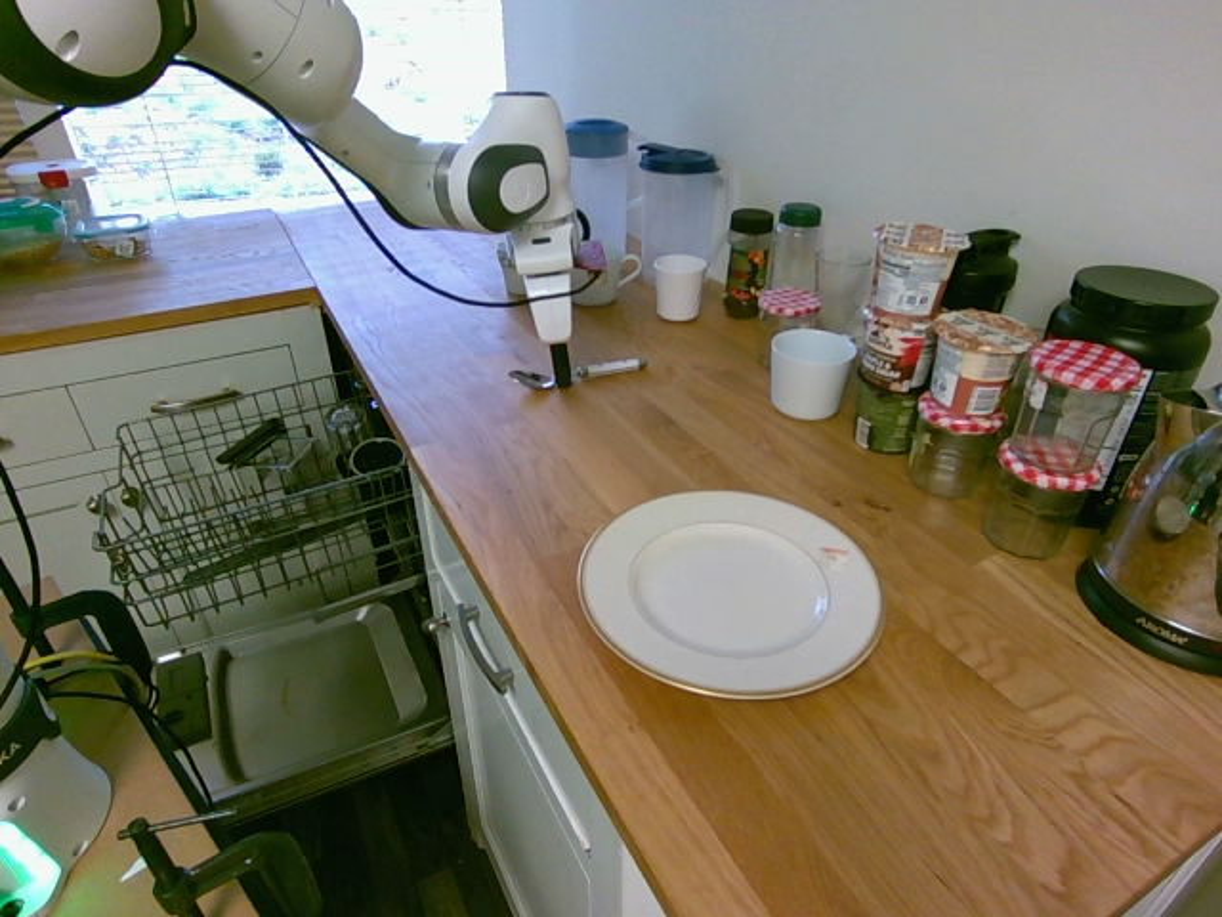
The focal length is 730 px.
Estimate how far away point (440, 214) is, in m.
0.756
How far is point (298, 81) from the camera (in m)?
0.542
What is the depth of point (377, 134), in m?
0.732
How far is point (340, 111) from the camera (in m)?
0.594
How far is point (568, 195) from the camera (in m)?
0.827
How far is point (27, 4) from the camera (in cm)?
36.6
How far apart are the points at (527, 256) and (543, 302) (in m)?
0.052
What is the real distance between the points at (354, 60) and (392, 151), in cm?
19.5
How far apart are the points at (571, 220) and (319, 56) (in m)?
0.344
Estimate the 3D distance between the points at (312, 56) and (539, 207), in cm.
27.7
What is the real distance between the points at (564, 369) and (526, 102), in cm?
31.0
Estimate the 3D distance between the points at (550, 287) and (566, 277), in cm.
2.0
